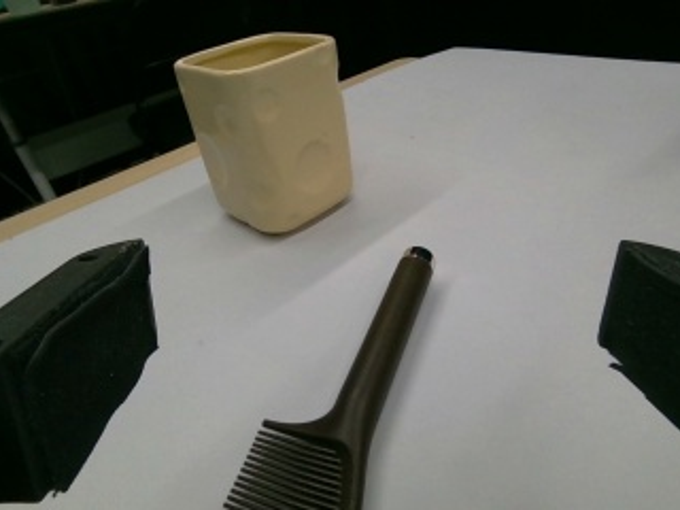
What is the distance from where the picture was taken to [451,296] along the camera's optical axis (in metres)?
0.245

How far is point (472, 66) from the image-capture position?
1.907 ft

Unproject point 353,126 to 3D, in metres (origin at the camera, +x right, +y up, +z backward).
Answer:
(0.014, 0.128, -0.460)

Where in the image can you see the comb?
(362, 392)

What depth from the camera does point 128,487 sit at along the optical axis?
17.9 cm

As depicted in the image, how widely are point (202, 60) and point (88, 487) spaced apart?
0.251 metres

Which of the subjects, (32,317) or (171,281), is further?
(171,281)

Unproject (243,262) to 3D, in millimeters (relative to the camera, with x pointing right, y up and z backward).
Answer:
(-61, -5, -294)

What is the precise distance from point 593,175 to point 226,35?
1.074 metres

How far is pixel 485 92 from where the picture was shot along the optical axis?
49.7cm

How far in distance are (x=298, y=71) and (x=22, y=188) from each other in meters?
1.687

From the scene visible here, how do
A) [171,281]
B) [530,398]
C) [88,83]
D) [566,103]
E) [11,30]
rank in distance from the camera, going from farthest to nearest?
[88,83] → [11,30] → [566,103] → [171,281] → [530,398]

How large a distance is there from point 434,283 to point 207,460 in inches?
5.63

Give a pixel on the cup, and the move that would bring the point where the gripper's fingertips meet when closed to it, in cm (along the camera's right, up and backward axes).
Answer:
[270, 128], offset (-5.0, 7.4, -15.2)

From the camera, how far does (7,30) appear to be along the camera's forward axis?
95.2 cm

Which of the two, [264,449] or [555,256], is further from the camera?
[555,256]

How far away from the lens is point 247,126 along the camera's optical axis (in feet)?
0.858

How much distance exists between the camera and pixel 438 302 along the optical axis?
242 millimetres

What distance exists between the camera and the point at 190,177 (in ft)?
1.353
